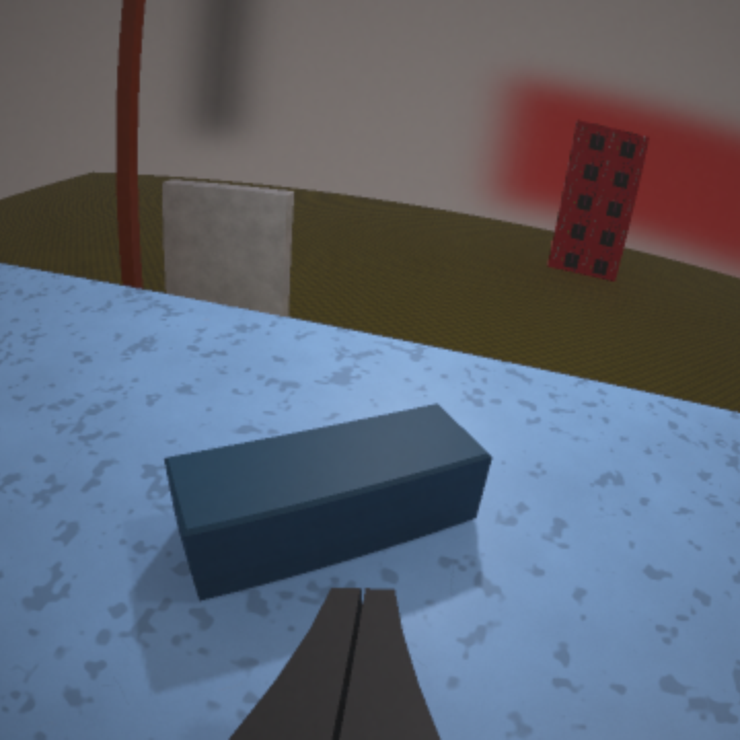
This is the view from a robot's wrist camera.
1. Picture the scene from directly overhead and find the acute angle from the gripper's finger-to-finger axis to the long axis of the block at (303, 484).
Around 29 deg.
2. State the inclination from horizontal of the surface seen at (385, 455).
Around 0 deg.
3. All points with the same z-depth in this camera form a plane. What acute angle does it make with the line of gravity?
Around 29 deg.
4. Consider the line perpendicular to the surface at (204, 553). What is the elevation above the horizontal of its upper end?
Around 0 deg.
